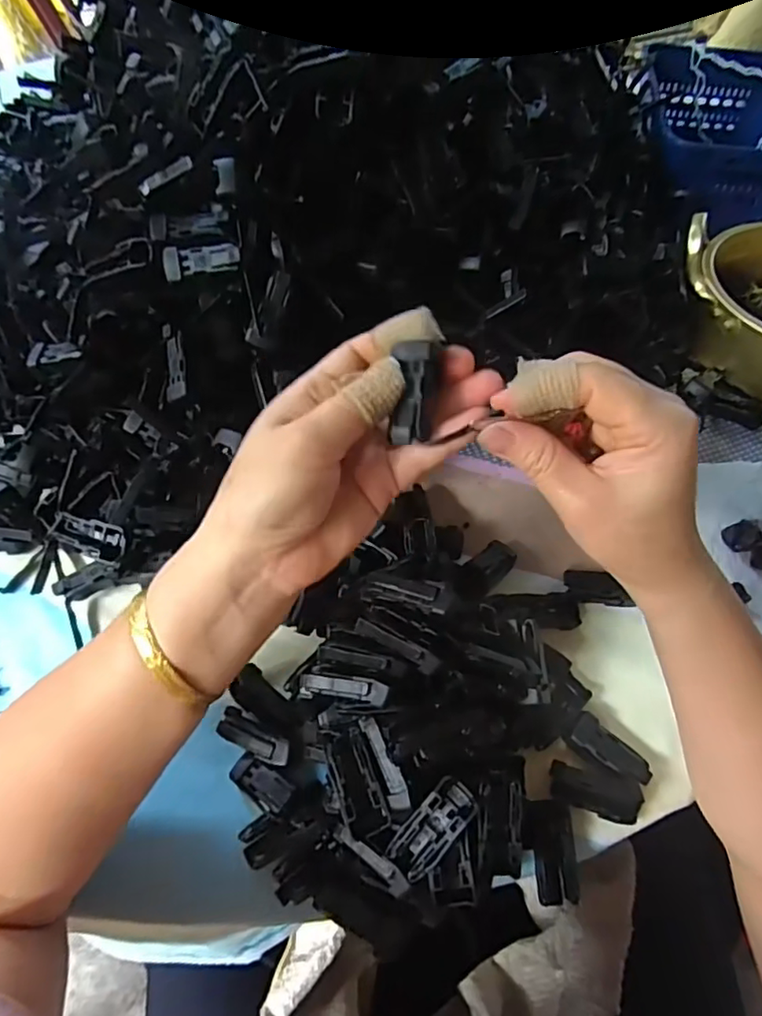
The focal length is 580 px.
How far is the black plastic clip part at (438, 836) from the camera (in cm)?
26.7
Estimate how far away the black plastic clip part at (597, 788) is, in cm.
30.6
